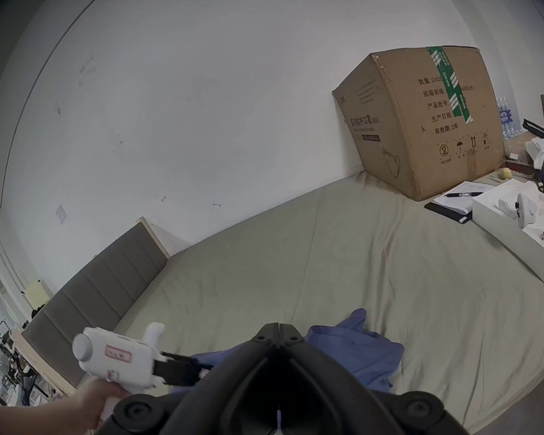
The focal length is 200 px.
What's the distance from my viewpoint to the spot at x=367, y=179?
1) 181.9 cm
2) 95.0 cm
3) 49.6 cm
2
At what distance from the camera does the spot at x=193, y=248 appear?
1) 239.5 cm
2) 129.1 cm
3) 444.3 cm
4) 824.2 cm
2
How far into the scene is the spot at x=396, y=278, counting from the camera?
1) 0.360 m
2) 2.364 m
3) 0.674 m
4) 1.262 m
1
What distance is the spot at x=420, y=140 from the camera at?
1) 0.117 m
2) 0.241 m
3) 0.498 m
3
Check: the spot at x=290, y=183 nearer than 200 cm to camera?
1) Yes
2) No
1
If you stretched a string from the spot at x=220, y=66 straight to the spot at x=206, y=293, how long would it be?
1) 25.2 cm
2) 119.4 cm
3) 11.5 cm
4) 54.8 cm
2
